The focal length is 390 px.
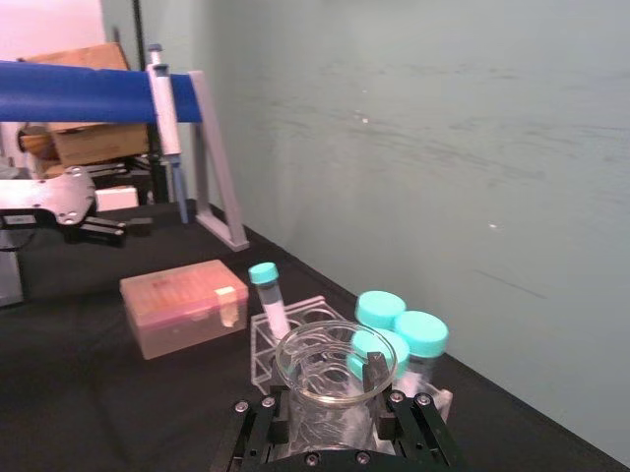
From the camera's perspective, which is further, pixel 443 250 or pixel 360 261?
pixel 360 261

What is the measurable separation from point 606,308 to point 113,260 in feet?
2.308

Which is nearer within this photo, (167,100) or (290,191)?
(167,100)

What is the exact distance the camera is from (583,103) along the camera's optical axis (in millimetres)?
495

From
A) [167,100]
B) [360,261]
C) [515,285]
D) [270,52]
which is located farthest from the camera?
[270,52]

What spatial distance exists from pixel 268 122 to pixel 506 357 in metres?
0.810

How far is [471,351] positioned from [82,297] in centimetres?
64.7

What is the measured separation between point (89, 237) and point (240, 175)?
944 millimetres

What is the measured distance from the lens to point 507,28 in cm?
54.7

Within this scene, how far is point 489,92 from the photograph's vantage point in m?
0.588

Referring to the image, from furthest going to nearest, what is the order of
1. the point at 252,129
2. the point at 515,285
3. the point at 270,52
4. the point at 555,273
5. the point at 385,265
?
the point at 252,129, the point at 270,52, the point at 385,265, the point at 515,285, the point at 555,273

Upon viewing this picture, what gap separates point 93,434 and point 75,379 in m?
0.074

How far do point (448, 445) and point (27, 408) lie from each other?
357 mm

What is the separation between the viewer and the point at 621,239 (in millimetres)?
495

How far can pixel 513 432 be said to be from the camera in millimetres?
329

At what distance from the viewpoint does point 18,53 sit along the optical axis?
1.859 metres

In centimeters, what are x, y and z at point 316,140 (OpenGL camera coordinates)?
(0.8, 23.3, -93.3)

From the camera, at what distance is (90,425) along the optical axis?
0.310 metres

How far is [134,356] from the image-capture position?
0.387 metres

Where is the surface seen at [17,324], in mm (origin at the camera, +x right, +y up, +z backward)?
(-324, -97, -421)

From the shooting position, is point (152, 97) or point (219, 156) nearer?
point (152, 97)

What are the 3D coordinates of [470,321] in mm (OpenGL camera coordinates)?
(287, -154, -708)

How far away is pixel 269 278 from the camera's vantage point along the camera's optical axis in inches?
12.42
